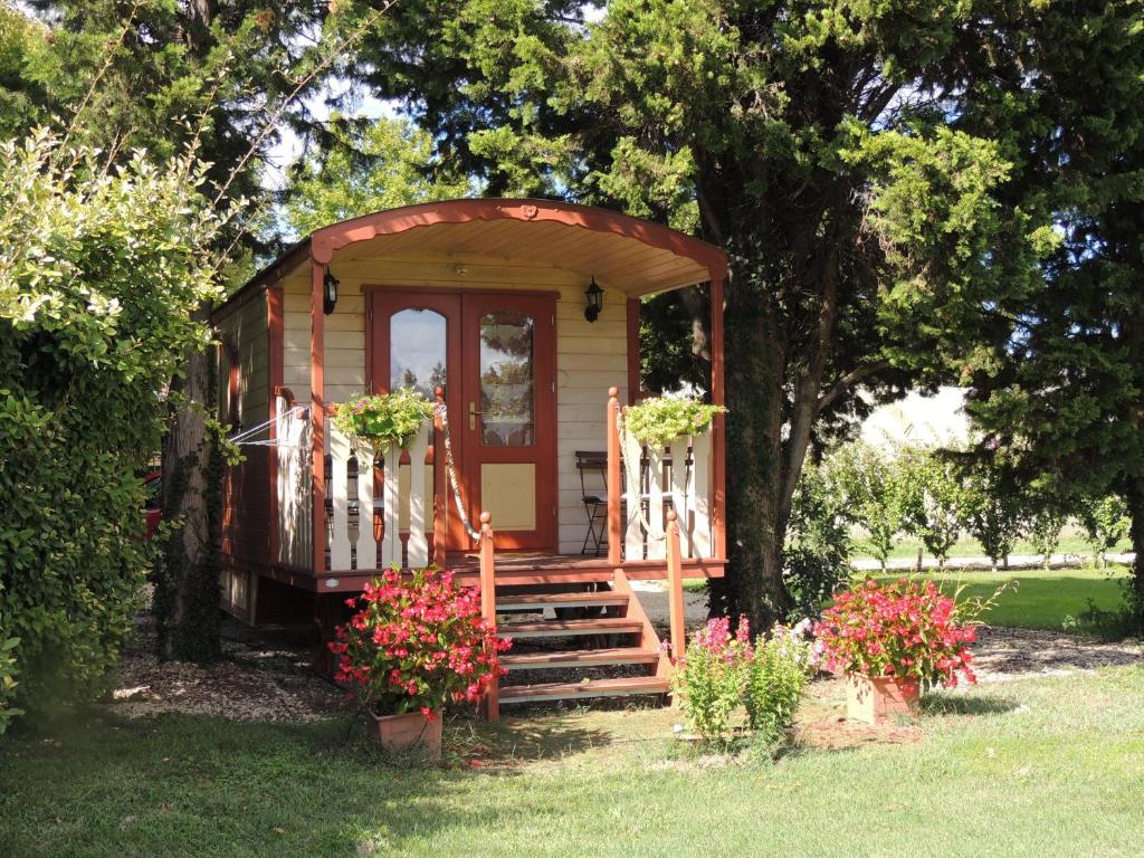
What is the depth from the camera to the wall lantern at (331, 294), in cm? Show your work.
Edge pixels: (328, 267), (328, 315)
Real size parallel to the image plane ≈ 38.2 cm
Apparent size = 315 − 267 = 48 px
Focal length ≈ 1230 px
Distance from the camera = focal length × real size ÷ apparent size = 1230 × 38.2 ÷ 48 = 978.9 cm
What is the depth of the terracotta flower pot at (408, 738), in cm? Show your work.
Edge pixels: (376, 734), (442, 734)
Real size parallel to the image plane ≈ 37.9 cm
Apparent size = 442 − 376 = 66 px
Distance from the camera = focal length × real size ÷ apparent size = 1230 × 37.9 ÷ 66 = 706.3 cm
